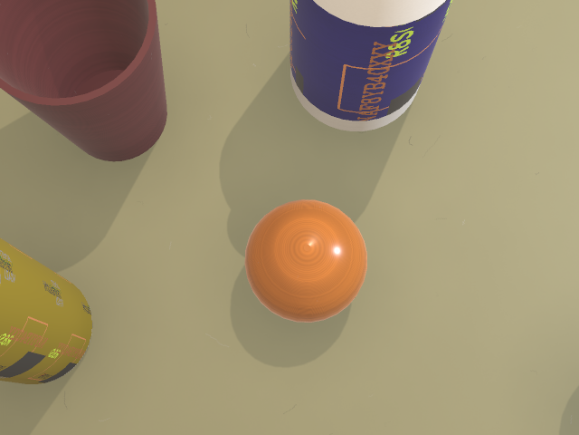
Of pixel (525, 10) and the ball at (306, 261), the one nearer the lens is the ball at (306, 261).
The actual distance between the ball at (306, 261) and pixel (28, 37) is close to 16.0 centimeters.
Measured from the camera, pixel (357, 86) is 35.5 centimeters away.
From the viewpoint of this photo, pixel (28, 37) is 35.6 centimeters away.
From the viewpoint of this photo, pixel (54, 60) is 38.1 centimeters away.
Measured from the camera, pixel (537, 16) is 42.6 centimeters away.
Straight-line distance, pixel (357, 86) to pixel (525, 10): 13.1 centimeters.
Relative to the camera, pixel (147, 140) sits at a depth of 39.3 centimeters.
